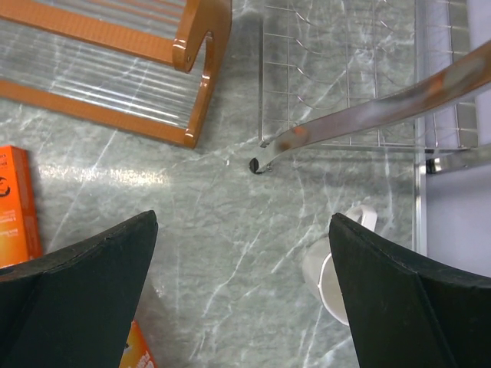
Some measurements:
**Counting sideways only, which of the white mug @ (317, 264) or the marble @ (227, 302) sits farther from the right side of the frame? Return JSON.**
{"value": "the marble"}

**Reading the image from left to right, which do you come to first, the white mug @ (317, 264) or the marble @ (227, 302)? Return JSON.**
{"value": "the marble"}

